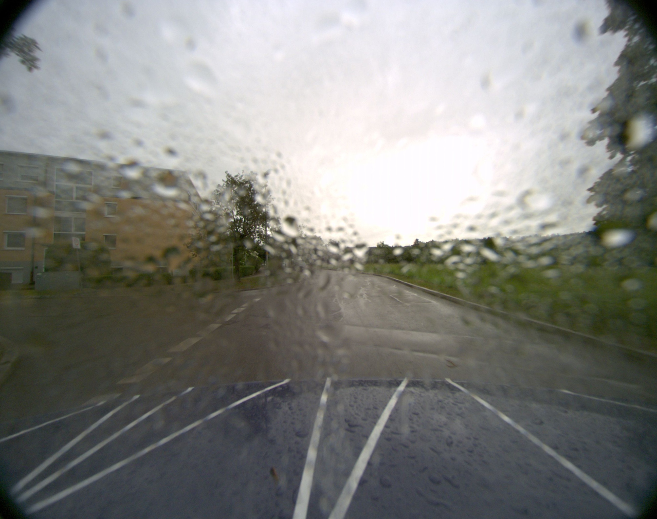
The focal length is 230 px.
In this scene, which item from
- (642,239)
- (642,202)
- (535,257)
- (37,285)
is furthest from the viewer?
(535,257)

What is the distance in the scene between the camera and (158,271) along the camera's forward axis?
2061 centimetres

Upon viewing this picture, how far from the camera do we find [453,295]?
868cm

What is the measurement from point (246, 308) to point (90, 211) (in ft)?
67.4

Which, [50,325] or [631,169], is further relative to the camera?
[50,325]

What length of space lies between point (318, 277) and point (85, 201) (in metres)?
21.1

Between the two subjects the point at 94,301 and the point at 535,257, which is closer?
the point at 94,301

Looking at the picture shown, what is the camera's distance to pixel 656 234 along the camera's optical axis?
3.28 meters

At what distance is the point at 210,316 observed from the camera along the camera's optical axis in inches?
286

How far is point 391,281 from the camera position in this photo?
592 inches

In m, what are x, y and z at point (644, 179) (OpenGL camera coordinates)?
(5.92, 1.55, -4.35)

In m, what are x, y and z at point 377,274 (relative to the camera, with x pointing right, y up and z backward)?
(4.46, -1.21, -21.82)

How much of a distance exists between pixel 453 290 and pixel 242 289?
37.8ft

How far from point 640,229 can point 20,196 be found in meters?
32.0

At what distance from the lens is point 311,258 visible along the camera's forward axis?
60595 mm

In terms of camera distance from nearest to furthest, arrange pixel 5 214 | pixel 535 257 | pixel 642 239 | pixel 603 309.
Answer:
1. pixel 642 239
2. pixel 603 309
3. pixel 5 214
4. pixel 535 257

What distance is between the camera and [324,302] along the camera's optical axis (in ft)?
29.3

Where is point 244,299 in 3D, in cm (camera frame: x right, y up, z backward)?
(-389, -172, -1052)

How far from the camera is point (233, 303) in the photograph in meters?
9.41

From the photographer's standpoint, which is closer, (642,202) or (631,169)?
(631,169)

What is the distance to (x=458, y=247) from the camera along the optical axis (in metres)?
63.5

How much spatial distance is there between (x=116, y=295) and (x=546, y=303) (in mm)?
18473

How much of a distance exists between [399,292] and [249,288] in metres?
9.32
